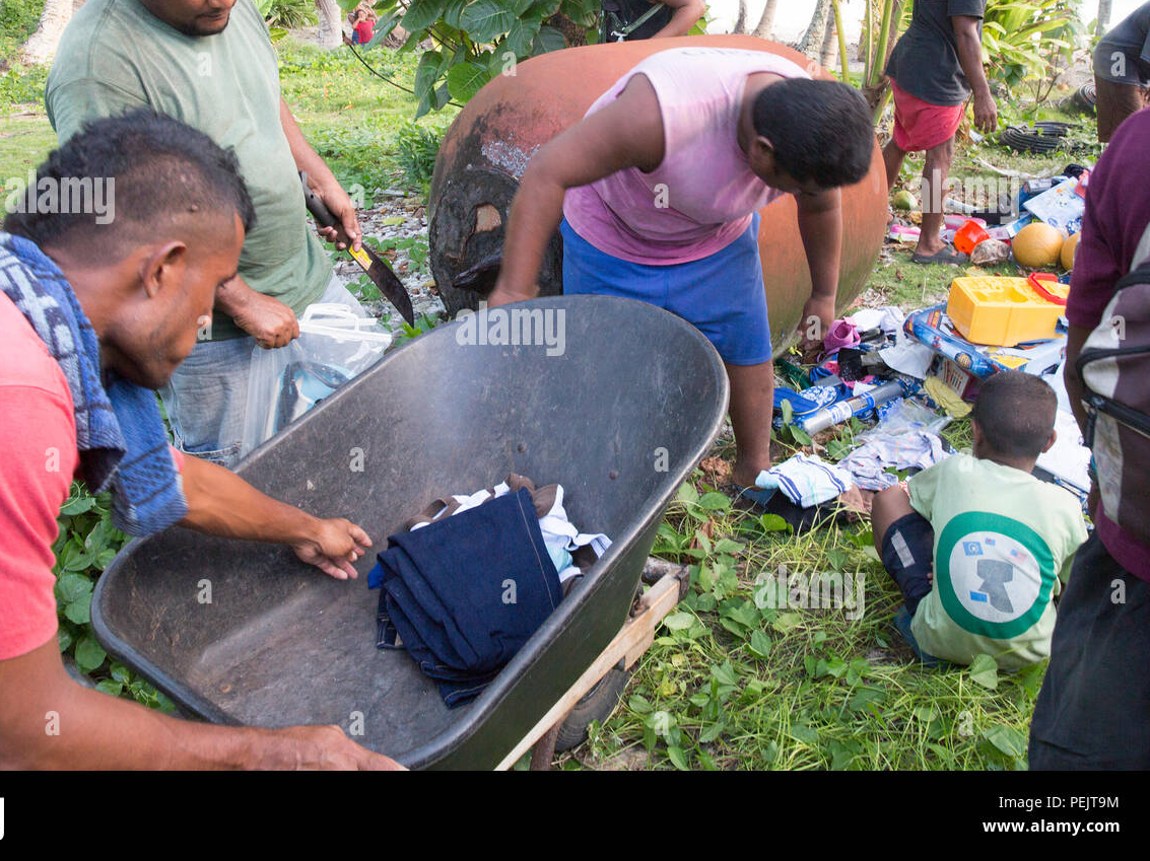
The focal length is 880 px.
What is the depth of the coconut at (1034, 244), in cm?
477.0
